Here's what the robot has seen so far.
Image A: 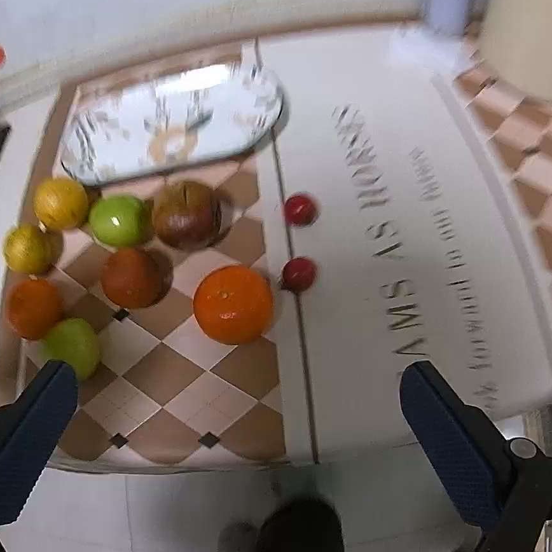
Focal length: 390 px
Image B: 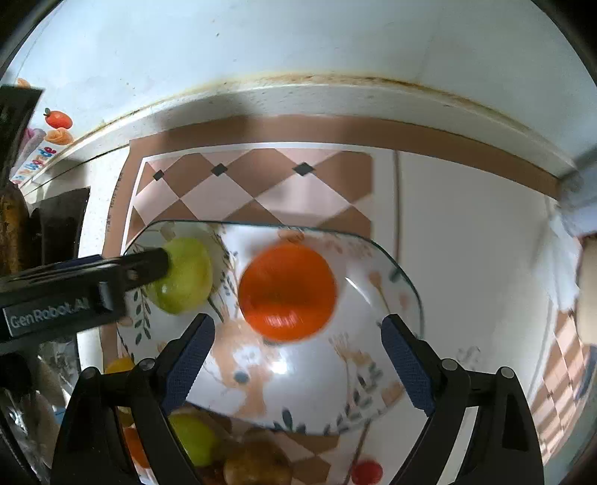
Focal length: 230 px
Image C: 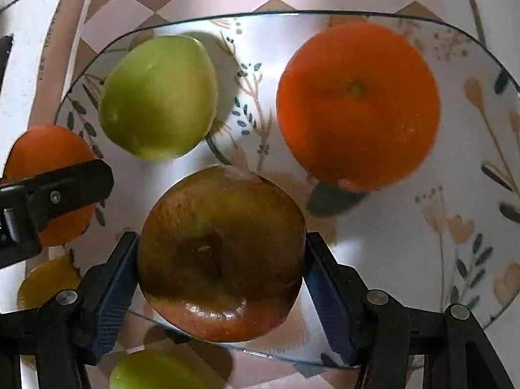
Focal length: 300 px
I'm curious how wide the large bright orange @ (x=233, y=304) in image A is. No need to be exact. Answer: 0.06 meters.
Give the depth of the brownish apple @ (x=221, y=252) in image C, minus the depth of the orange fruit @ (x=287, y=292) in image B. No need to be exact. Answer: -0.04 meters.
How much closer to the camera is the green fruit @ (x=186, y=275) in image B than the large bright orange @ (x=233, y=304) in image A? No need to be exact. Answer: 0.15 meters.
